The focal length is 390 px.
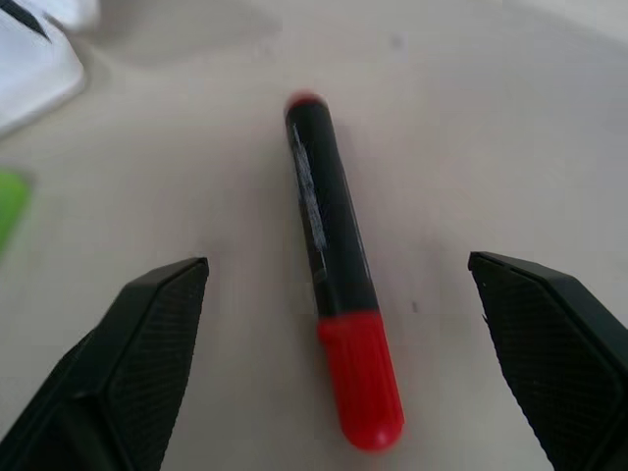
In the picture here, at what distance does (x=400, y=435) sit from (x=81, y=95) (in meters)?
0.174

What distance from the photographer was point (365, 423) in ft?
0.308

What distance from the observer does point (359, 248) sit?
0.117 meters

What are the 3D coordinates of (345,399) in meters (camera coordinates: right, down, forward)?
(0.010, 0.042, 0.098)

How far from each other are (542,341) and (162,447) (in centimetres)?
7.4

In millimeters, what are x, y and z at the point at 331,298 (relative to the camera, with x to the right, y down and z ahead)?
(7, 18, 108)

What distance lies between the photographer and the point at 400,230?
13.0 centimetres

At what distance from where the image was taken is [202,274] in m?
0.102

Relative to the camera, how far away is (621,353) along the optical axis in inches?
2.27

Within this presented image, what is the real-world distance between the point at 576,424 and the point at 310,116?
0.113 metres

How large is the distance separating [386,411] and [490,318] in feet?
0.112

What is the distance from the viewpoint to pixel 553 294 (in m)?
0.069

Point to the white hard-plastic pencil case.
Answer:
(34,59)

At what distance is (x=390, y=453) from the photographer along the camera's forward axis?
0.099m

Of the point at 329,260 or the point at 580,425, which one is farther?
the point at 329,260

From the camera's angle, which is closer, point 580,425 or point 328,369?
point 580,425

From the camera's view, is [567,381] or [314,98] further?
[314,98]

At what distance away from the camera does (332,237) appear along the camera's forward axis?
4.57 inches
